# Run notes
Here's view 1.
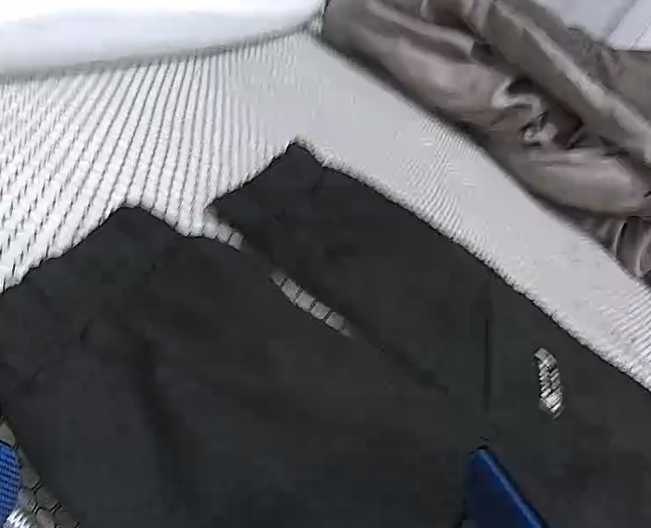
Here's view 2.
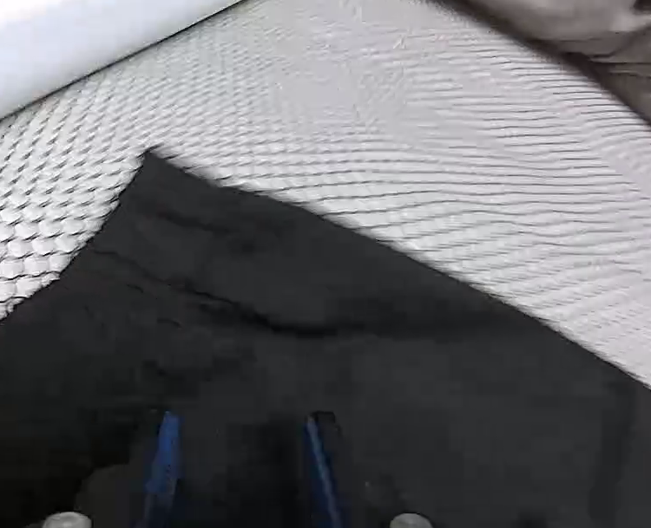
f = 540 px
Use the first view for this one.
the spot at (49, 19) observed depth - 32 centimetres
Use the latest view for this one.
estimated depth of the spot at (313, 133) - 32 centimetres
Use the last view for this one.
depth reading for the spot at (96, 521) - 8 centimetres
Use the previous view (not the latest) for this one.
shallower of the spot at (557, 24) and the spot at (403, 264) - the spot at (403, 264)
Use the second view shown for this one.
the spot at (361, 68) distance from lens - 40 centimetres
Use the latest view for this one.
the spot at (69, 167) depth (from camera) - 24 centimetres
